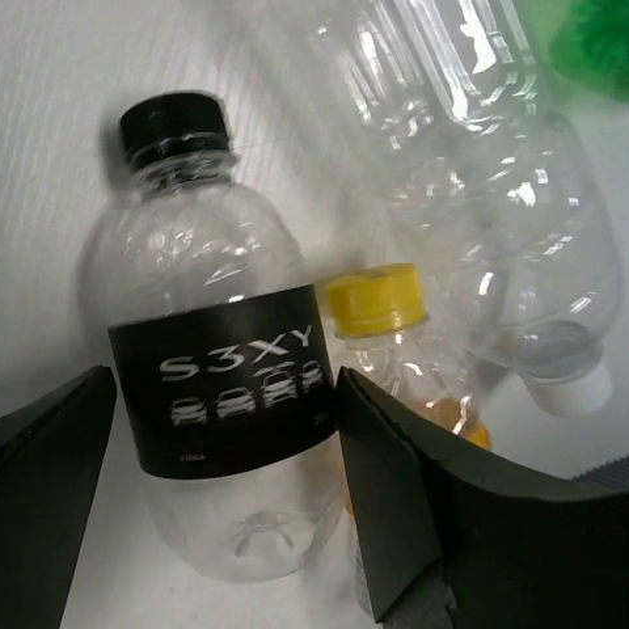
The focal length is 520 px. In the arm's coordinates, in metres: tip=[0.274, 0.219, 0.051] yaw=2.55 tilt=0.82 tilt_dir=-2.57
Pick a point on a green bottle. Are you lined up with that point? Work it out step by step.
Green bottle: pixel (607, 46)
Spot straight below the gripper: (223, 379)
Offset right in the image ≈ 0.151 m
Offset up in the image ≈ 0.112 m
Image right, in the arm's axes = (cos(yaw), sin(yaw)) = (cos(2.55), sin(2.55)) = (-0.830, 0.558)
Image up, in the arm's axes = (-sin(yaw), cos(yaw)) = (-0.558, -0.830)
Move = offset right × image right + offset up × image up = 0.151 × (-0.830, 0.558) + 0.112 × (-0.558, -0.830) = (-0.188, -0.009) m
Target = tip + move = (0.274, 0.219) + (-0.188, -0.009) = (0.086, 0.210) m
Distance to move = √((-0.188)² + (-0.009)²) = 0.188 m
Lined up (within 0.02 m)? 0.188 ≥ 0.02, so no
